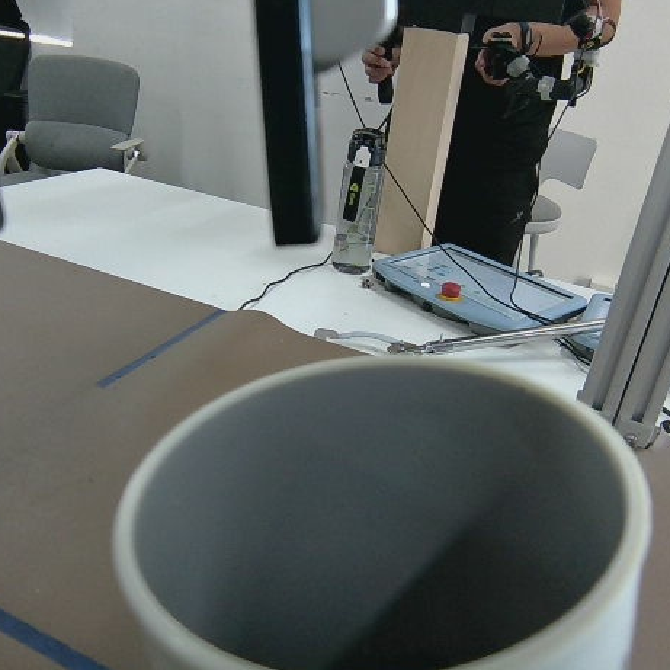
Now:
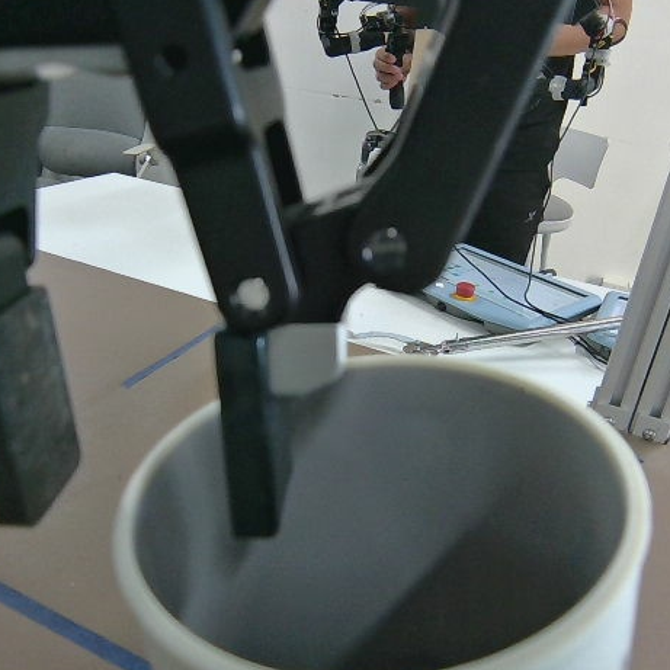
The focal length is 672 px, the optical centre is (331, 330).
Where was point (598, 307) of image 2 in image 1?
[583, 309]
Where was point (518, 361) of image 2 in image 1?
[503, 362]
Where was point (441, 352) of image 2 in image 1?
[425, 352]
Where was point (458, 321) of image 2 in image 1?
[443, 322]
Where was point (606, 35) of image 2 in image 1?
[595, 36]
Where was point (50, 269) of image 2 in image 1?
[26, 264]
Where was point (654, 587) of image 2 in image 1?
hidden
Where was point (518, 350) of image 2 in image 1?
[503, 352]
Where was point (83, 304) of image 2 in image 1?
[61, 301]
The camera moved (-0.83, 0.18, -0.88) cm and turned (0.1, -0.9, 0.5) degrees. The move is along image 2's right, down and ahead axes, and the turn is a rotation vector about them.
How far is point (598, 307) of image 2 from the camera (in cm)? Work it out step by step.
Same point in image 1: (583, 309)
Lens distortion: small
With the camera's turn undone = (583, 309) rotated by (-0.1, 0.9, -0.5) degrees = (595, 308)
Parallax in x = 595 - 598 = -3 px, too small to triangulate
Depth: about 105.6 cm
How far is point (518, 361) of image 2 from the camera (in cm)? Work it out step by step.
Same point in image 1: (503, 362)
Lens distortion: small
With the camera's turn undone = (503, 362) rotated by (-0.1, 0.9, -0.5) degrees = (515, 362)
Parallax in x = 515 - 518 = -3 px, too small to triangulate
Depth: about 91.8 cm
